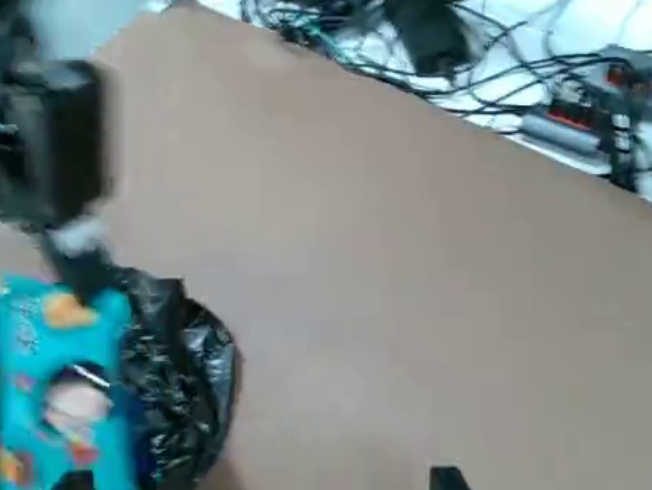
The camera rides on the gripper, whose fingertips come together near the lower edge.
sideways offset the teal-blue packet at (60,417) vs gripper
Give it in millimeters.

About 163 mm to the left.

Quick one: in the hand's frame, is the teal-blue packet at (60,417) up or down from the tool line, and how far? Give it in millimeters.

Move 78 mm down.

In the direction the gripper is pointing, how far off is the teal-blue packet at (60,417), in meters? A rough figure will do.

Around 0.24 m forward.

